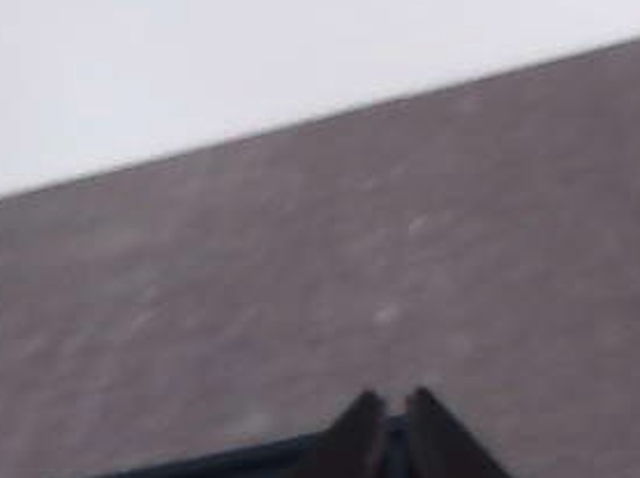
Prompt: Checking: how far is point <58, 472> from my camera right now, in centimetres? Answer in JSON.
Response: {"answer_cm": 51.7}

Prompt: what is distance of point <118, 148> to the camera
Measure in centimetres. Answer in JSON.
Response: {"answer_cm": 84.3}

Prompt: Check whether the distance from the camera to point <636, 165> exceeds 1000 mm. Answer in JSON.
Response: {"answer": false}

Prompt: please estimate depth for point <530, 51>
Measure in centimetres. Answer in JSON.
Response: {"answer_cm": 77.1}

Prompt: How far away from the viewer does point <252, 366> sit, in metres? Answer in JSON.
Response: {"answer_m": 0.546}

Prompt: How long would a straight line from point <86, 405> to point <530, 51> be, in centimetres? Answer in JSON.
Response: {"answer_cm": 41.7}

